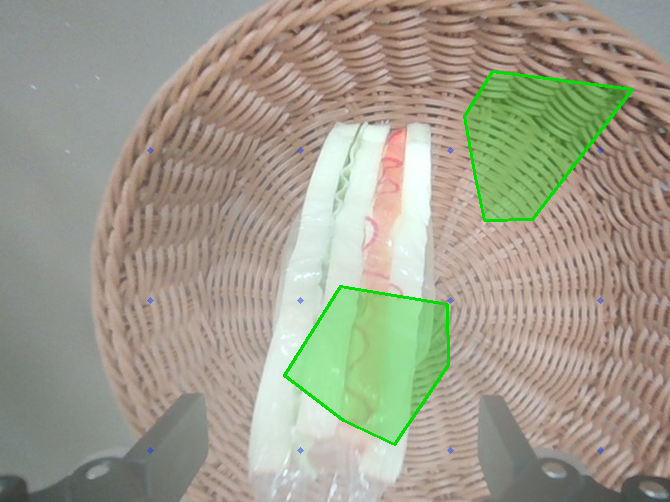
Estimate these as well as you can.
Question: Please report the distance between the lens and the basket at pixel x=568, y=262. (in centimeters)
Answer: 23.6

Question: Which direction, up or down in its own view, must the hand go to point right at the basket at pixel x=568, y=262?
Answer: up

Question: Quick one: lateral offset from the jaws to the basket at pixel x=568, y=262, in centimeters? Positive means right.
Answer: 10.9

